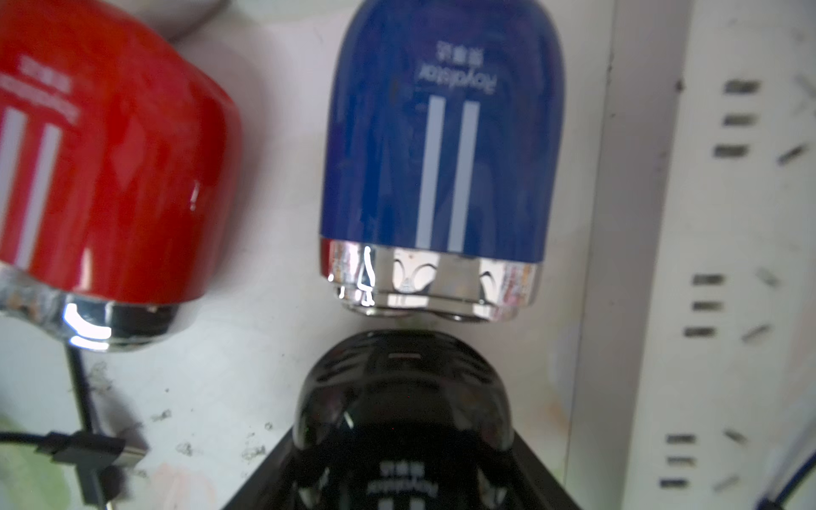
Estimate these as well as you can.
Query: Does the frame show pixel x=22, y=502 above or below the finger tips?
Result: below
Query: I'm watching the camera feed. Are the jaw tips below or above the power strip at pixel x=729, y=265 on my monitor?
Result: below
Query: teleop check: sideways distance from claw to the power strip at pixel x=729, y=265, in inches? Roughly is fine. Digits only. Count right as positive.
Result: +3
